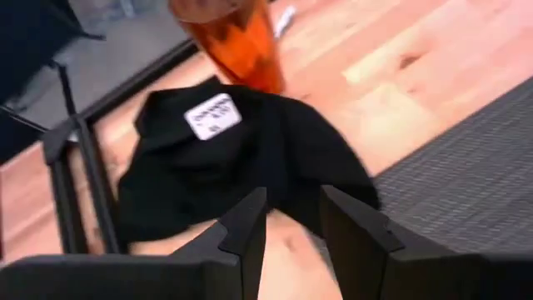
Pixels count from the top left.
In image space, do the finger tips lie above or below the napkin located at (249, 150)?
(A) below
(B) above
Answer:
A
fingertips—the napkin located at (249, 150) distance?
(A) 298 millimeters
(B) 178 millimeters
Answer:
B
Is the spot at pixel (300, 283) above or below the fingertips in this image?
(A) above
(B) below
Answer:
B
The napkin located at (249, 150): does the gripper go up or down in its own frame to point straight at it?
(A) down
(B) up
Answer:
A
